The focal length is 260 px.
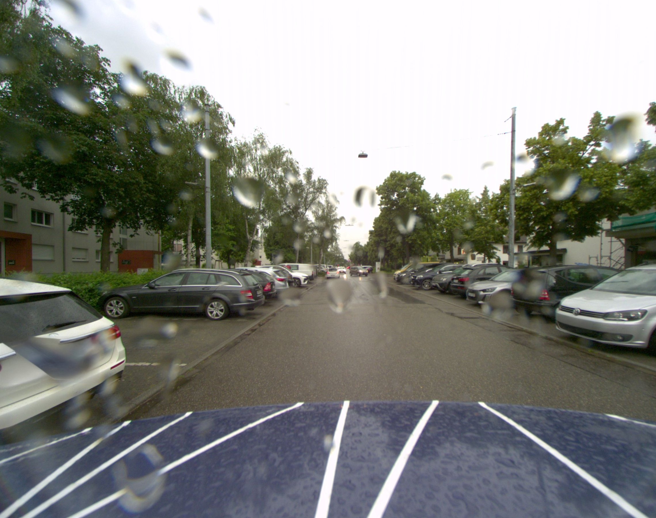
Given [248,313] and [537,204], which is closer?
[248,313]

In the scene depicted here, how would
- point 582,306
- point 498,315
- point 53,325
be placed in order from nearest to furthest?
1. point 53,325
2. point 582,306
3. point 498,315

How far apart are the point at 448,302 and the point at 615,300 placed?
718cm

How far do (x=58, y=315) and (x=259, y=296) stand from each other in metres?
5.77

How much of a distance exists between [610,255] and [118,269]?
5050 cm

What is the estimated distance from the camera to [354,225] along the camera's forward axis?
42398mm

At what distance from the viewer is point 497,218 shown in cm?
1907

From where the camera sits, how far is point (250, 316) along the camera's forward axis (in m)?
9.01

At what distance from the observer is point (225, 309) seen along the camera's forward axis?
7645 millimetres

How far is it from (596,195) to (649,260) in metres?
8.13

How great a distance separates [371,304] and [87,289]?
9350 mm

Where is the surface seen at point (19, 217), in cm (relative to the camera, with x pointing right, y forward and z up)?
(-2172, 2051, 291)

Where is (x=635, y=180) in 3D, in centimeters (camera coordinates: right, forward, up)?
(1288, 1016, 330)

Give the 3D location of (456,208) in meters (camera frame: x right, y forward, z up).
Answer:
(17.75, 35.14, 6.96)

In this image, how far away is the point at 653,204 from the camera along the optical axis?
33.3 ft

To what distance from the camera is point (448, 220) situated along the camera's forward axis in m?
32.7

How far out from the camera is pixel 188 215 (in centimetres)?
1789

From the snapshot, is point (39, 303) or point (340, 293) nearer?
point (39, 303)

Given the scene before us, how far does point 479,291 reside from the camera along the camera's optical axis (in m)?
9.60

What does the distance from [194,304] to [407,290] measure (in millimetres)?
14252

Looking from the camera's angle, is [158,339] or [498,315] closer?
[158,339]

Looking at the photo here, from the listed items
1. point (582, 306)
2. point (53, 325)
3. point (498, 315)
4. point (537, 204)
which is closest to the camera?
point (53, 325)

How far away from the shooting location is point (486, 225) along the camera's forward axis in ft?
84.8
